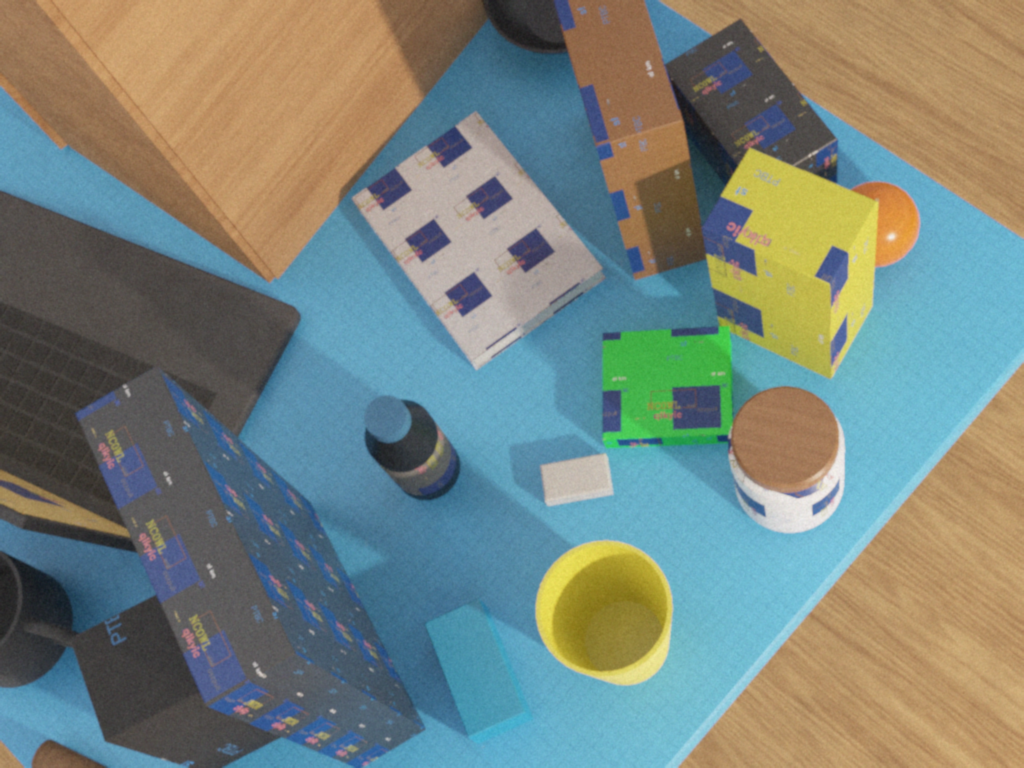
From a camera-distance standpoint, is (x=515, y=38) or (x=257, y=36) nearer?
(x=257, y=36)

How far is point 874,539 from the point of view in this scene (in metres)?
1.77

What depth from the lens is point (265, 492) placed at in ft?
3.29

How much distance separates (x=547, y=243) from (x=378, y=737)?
0.39 m

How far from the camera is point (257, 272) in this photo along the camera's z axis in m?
1.23

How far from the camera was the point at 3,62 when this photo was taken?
1.16 metres

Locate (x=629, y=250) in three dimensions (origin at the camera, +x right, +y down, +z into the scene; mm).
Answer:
(86, -98, 1126)

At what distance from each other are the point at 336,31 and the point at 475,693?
1.590 ft

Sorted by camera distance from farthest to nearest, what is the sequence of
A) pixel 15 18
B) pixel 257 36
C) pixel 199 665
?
pixel 257 36
pixel 15 18
pixel 199 665

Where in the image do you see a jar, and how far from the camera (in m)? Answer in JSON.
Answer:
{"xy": [787, 459], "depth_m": 0.992}

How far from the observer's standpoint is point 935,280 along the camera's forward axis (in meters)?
1.13

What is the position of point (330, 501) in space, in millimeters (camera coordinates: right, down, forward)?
(-137, 89, 1160)

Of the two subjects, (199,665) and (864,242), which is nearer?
(199,665)

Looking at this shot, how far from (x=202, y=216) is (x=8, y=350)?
0.22m

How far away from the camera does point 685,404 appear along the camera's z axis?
43.67 inches

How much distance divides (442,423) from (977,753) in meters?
0.84

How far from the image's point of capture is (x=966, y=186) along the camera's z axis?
6.233 feet

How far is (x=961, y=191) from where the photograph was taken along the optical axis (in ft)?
6.23
